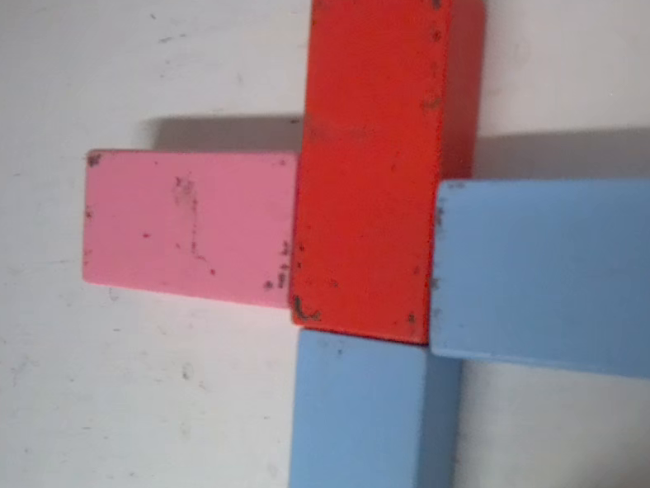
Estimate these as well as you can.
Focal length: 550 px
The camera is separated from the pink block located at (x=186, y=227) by 13.2 cm.
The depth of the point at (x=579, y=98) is 9.5 cm.
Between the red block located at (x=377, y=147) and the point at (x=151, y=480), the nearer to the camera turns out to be the red block located at (x=377, y=147).
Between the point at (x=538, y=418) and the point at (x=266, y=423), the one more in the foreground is the point at (x=538, y=418).
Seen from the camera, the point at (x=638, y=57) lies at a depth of 8.9 cm.
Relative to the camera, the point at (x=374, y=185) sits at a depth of 10.4 cm.
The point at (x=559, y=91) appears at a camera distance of 9.8 cm.
